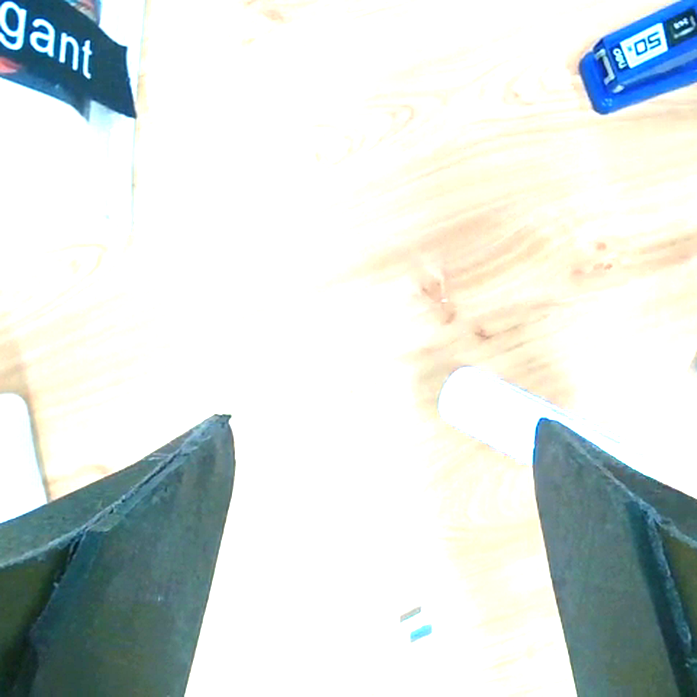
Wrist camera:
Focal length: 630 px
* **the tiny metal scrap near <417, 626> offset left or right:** 2 cm right
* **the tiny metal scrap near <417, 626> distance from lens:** 34 cm
